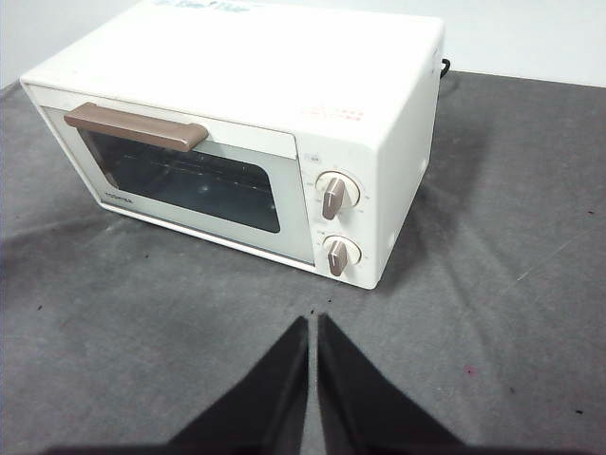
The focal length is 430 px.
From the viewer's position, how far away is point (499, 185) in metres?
0.53

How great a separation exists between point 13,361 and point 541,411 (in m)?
0.49

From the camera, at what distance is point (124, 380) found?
408mm

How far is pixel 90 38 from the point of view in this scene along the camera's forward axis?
455 mm

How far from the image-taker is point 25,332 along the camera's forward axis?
0.46m

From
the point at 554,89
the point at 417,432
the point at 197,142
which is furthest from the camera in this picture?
the point at 554,89

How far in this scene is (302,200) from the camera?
36.8 cm

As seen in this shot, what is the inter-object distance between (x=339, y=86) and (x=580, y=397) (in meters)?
0.33

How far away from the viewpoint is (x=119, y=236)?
21.23 inches

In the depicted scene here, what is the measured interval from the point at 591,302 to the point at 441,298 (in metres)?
0.14

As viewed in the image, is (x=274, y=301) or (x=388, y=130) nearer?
(x=388, y=130)

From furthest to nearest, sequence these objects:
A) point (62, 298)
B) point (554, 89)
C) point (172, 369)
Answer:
point (554, 89) → point (62, 298) → point (172, 369)

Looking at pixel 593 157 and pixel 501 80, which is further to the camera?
pixel 501 80

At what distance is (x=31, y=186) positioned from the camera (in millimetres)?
626

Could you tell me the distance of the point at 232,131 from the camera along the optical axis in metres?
0.34

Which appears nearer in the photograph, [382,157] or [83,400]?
[382,157]

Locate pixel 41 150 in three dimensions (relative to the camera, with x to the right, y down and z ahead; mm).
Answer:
(-413, -122, 686)

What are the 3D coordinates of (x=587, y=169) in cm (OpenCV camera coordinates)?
(35.7, -7.3, 53.4)

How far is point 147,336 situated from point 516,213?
1.409 ft

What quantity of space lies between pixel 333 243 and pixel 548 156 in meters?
0.36

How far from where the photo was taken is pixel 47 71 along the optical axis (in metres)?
0.42

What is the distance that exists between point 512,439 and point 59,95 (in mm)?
499

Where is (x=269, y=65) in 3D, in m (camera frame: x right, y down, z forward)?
(-0.030, -0.143, 0.378)
